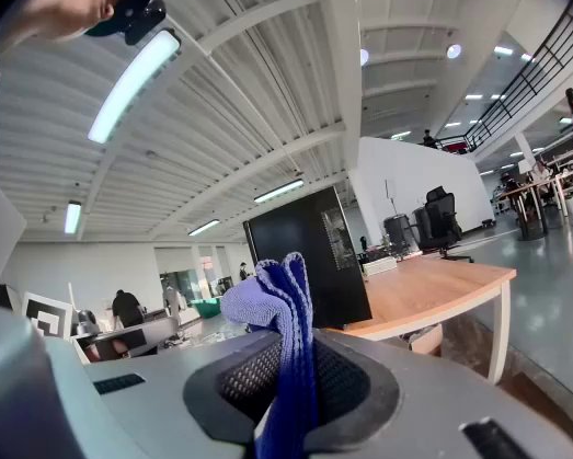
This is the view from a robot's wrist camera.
When the cloth at pixel x=278, y=293 and the point at x=206, y=337 are compared by distance to the camera, the closer is the cloth at pixel x=278, y=293.
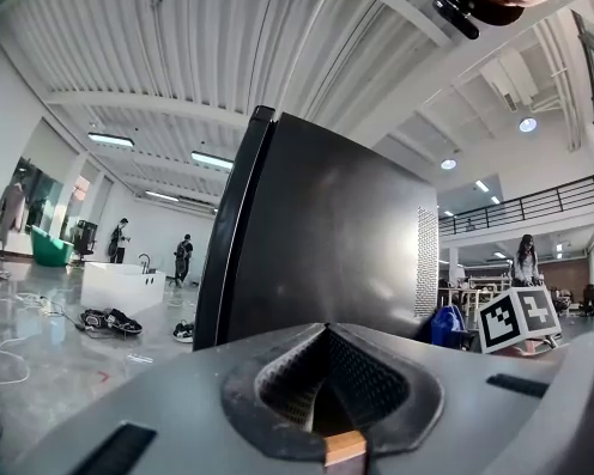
When the fridge at pixel x=327, y=244 and the point at x=379, y=202 are compared by distance to the camera, the closer is the fridge at pixel x=327, y=244.
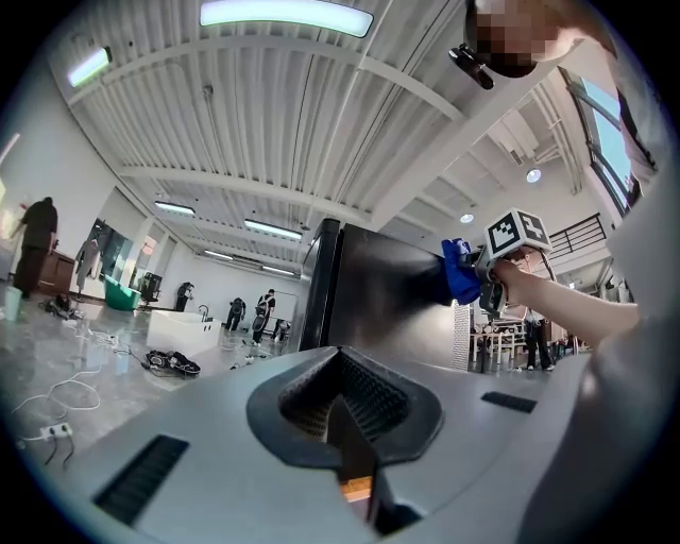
When the point at x=256, y=254 and the fridge at pixel x=366, y=286 are compared by distance to the camera, the closer is the fridge at pixel x=366, y=286.
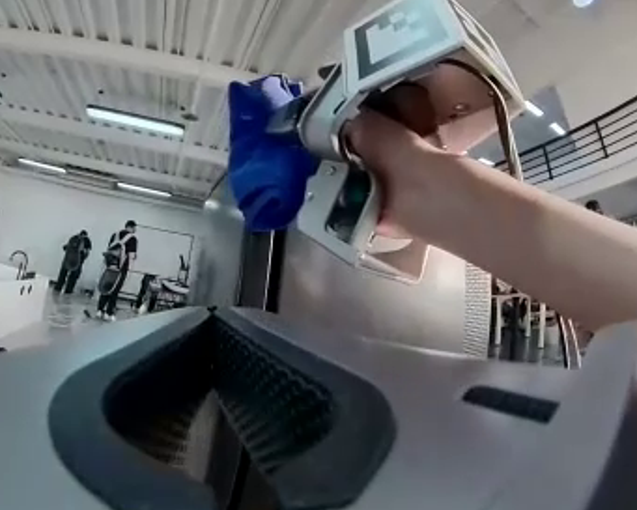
When the point at x=161, y=88 and the cloth at pixel x=269, y=146 are compared by distance to the camera, the closer is the cloth at pixel x=269, y=146.
